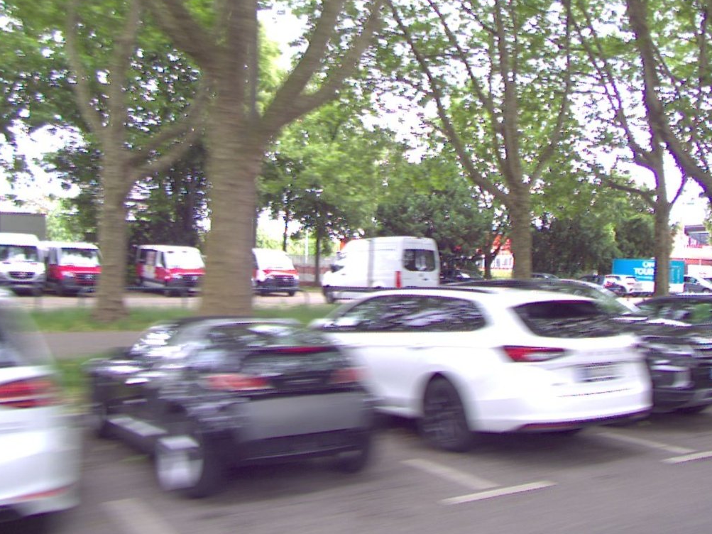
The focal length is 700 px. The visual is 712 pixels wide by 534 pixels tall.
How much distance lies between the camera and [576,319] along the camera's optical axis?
6.08 m

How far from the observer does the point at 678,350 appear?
7474mm

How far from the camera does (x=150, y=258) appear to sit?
33.8 metres

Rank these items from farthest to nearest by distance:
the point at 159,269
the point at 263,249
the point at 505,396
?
the point at 263,249 > the point at 159,269 > the point at 505,396

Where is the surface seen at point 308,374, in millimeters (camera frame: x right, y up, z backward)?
(-358, -767, -5156)

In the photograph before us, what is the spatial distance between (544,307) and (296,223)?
40.4m

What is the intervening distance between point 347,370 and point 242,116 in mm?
5977

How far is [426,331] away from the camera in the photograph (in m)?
6.61

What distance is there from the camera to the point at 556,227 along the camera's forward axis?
176ft

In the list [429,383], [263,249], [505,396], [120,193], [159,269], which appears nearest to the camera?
[505,396]

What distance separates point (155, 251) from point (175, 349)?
29132 mm

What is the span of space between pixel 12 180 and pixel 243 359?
4552 cm

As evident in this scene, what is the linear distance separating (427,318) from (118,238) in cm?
1152

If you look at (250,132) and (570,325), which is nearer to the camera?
(570,325)

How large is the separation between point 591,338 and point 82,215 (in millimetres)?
34874

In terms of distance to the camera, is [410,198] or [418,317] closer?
[418,317]

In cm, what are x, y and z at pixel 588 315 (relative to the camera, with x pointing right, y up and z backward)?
(201, -41, -620)

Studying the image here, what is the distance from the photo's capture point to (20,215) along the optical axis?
44.6 m

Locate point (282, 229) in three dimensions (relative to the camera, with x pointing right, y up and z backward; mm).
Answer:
(-4888, 2370, -46165)

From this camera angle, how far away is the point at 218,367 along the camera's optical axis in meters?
4.69

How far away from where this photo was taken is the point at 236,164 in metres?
10.1

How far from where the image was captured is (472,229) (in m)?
47.2

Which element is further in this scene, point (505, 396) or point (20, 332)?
point (505, 396)
